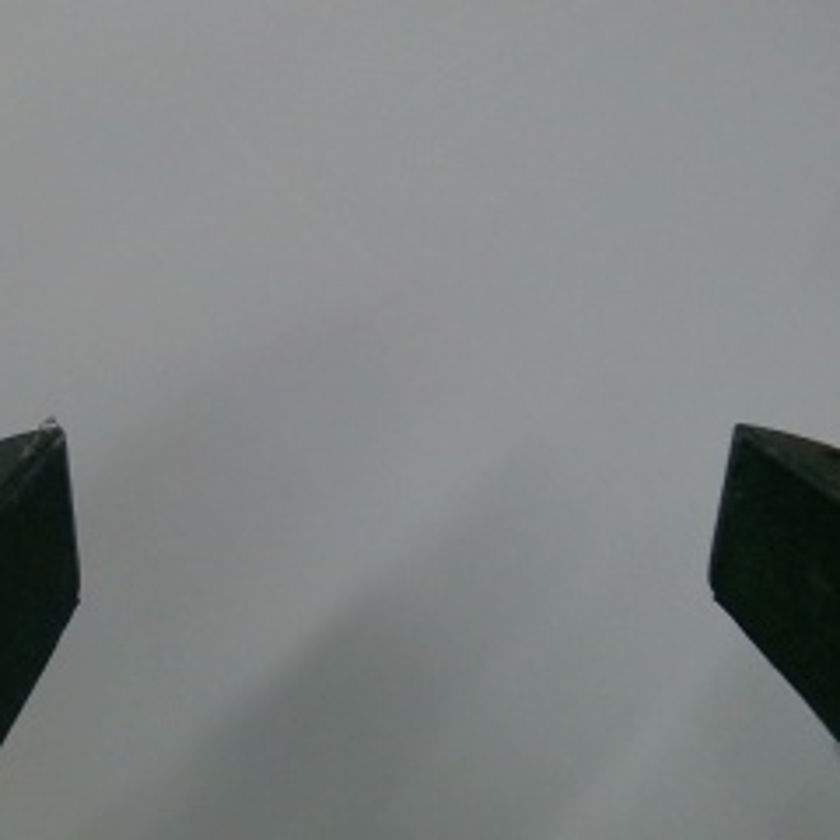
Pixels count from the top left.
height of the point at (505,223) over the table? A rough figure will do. roughly 0.00 m
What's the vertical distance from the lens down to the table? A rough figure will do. roughly 0.15 m
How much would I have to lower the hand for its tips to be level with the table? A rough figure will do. roughly 0.05 m
